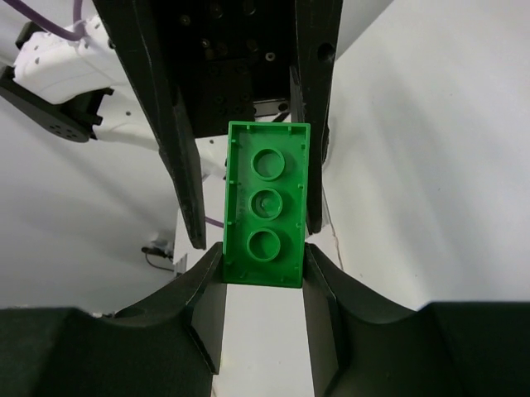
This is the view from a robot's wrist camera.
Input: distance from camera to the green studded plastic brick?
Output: 5.2 in
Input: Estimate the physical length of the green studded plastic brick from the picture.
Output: 2.5 in
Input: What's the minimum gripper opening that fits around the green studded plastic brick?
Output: 1.2 in
